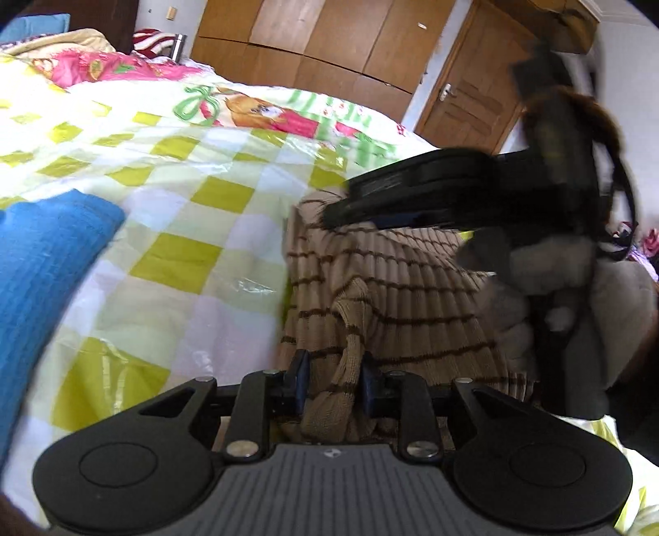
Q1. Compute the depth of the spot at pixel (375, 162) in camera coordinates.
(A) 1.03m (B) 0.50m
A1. (B) 0.50m

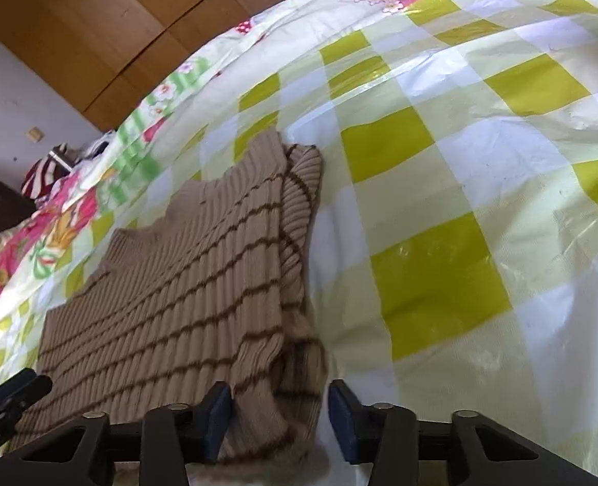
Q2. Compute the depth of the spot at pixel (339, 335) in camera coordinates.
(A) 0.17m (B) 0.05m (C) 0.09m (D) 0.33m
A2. (A) 0.17m

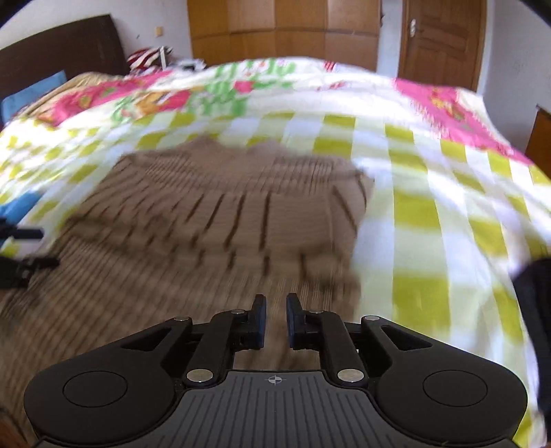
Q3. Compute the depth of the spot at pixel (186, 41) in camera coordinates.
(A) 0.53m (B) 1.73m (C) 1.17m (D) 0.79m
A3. (B) 1.73m

